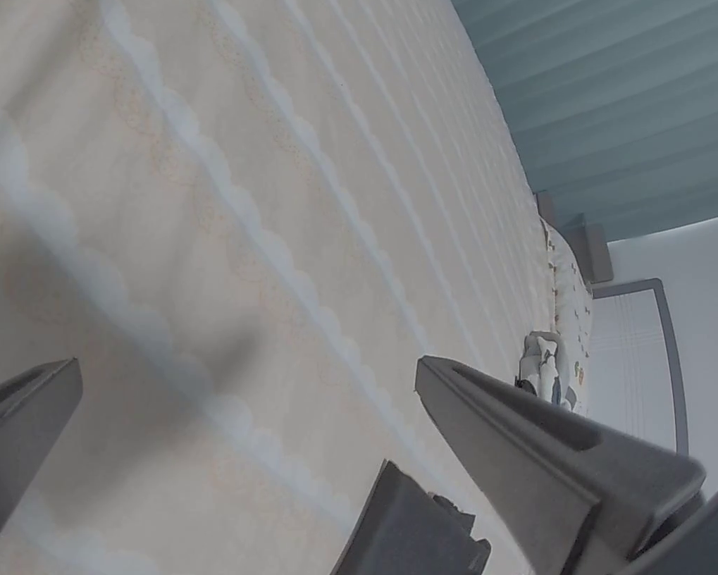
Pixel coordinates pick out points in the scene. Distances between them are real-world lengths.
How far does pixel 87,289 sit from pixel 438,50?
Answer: Roughly 25.8 inches.
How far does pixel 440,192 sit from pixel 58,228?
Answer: Roughly 15.1 inches.
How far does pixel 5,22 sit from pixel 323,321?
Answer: Roughly 8.3 inches.
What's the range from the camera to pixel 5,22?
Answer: Roughly 2.5 inches.
